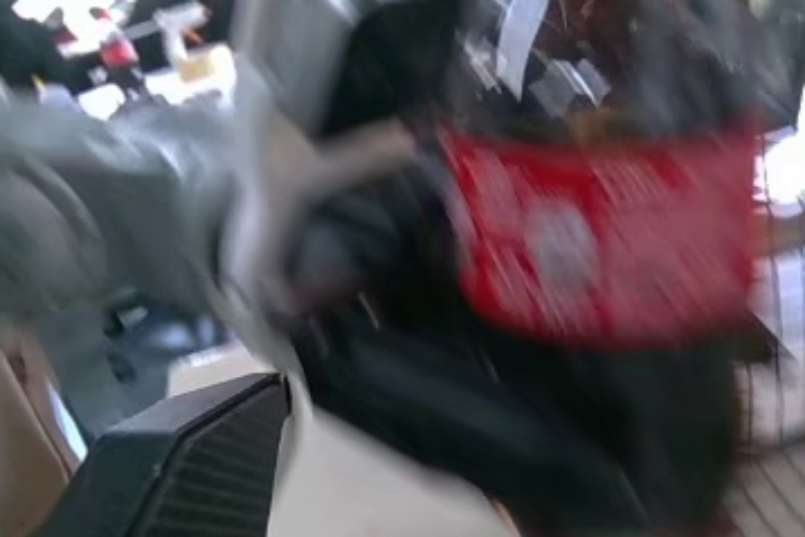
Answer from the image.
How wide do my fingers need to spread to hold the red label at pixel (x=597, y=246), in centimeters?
3.2 centimeters
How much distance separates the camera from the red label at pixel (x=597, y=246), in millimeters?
141 millimeters
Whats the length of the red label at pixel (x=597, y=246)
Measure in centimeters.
4.9 centimeters
